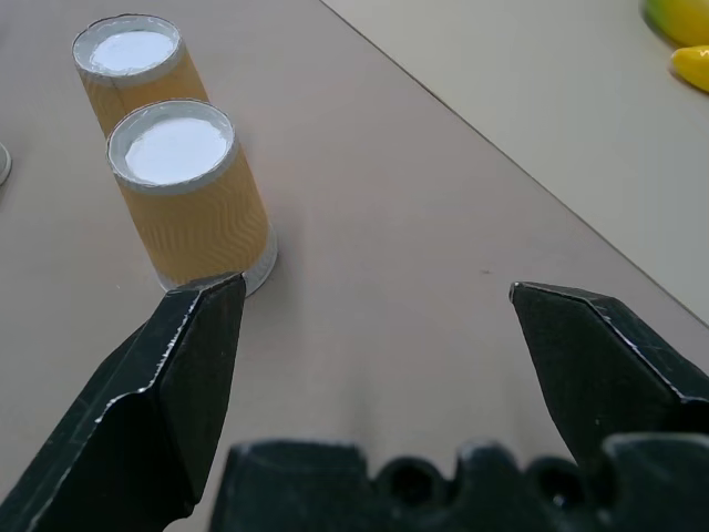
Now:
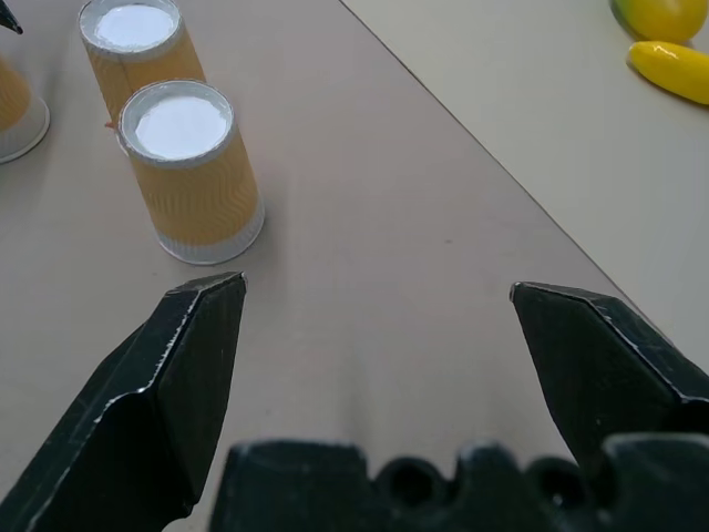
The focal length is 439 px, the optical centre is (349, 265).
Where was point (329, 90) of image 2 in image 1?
[345, 116]
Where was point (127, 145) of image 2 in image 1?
[114, 171]
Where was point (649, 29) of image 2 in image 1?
[694, 36]
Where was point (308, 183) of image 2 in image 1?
[325, 213]
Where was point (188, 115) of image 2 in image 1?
[184, 137]
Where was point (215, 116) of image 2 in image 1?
[215, 137]
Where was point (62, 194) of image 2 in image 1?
[59, 235]
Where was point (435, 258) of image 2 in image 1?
[473, 291]
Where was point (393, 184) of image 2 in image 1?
[420, 211]
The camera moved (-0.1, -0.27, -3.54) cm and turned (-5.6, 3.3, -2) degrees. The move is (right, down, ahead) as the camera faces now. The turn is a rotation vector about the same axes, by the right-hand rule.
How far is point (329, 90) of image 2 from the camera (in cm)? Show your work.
Same point in image 1: (345, 116)
Lens distortion: small
Without the rotation = (345, 116) rotated by (5.6, -3.3, 2) degrees = (325, 66)
Shift in y = 66 − 90 = -24 px
Pixels from centre = 66 − 265 = -199 px
Depth = (focal length × move down − pixels from centre × move ahead) ÷ shift = (439 × (-0.27) − (-199) × (-3.54)) ÷ (-24) = (-118.53 − 704.46) ÷ (-24) = -822.99 ÷ (-24) = 34.3 cm
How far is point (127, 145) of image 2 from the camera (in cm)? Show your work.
Same point in image 1: (114, 171)
Lens distortion: small
Without the rotation = (114, 171) rotated by (5.6, -3.3, 2) degrees = (78, 112)
Shift in x = 78 − 127 = -49 px
Pixels from centre = 78 − 349 = -271 px
Depth = (focal length × move right − pixels from centre × move ahead) ÷ shift = (439 × (-0.1) − (-271) × (-3.54)) ÷ (-49) = (-43.9 − 959.34) ÷ (-49) = -1003.24 ÷ (-49) = 20.5 cm
